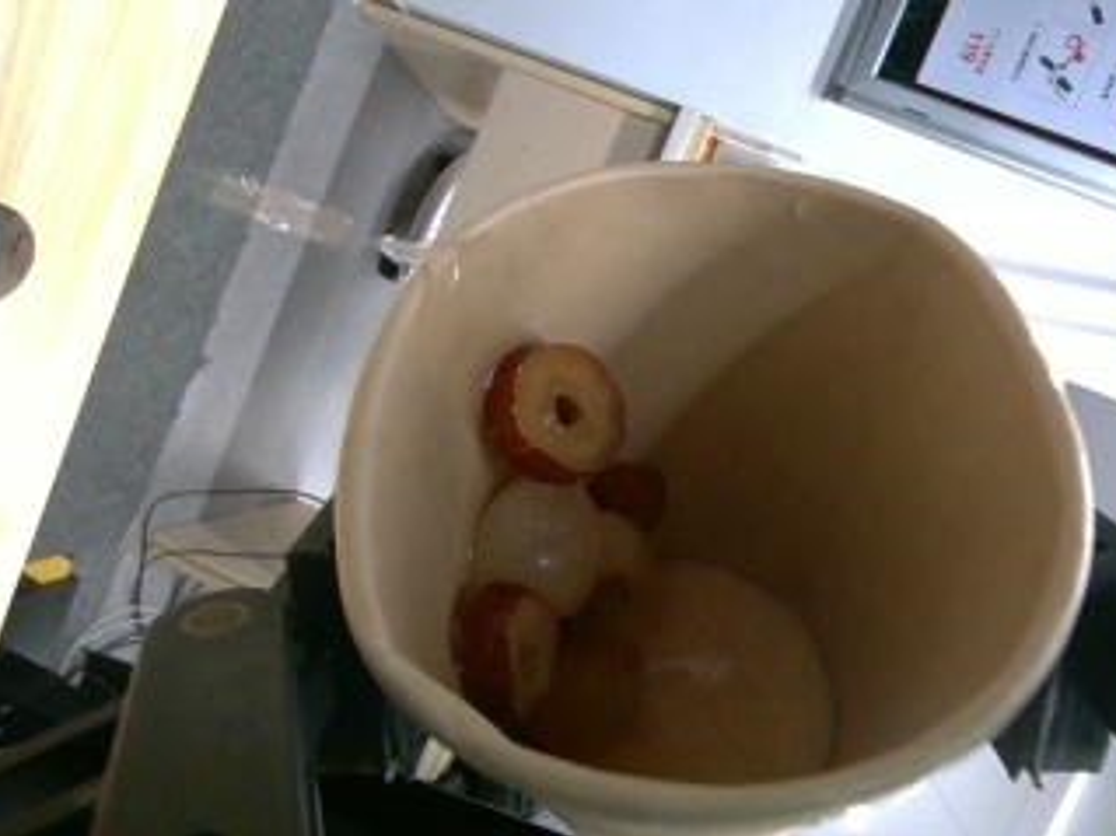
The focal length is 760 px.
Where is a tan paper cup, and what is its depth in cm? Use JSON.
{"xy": [851, 428], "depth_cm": 11.1}
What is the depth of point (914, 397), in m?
0.094
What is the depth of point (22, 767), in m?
0.062
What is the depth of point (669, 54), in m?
1.403
